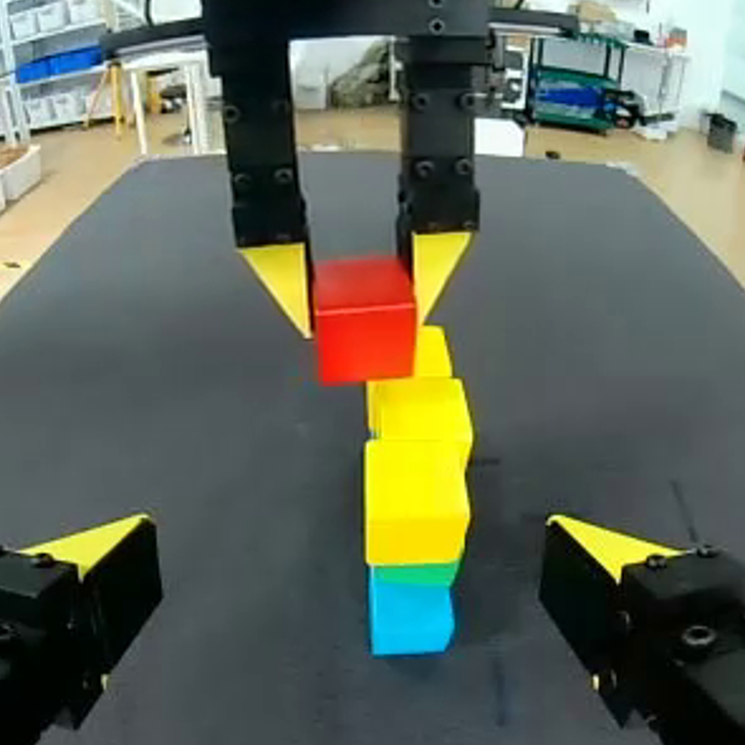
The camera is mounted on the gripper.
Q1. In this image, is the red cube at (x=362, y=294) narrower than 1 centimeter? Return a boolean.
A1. False

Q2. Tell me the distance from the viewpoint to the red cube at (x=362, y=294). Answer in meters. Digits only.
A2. 0.167

